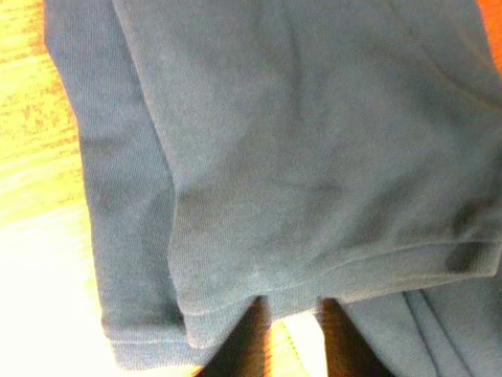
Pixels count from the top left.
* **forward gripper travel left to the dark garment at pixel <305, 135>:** 0.10m
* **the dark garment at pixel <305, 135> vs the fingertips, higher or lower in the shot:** higher
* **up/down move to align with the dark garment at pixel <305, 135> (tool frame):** up: 0.02m
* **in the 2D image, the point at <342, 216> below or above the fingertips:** above
